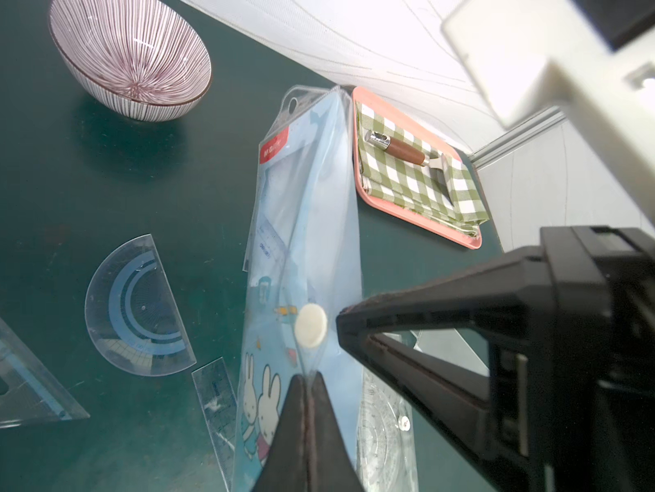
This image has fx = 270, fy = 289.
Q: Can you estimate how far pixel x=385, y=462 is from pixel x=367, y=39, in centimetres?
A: 51.0 centimetres
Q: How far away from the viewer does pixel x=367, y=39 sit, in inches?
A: 16.4 inches
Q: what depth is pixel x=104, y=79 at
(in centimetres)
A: 21.6 centimetres
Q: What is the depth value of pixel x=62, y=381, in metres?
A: 0.162 metres
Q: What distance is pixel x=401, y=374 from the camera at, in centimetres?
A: 10.7 centimetres
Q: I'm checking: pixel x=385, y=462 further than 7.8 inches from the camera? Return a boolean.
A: true
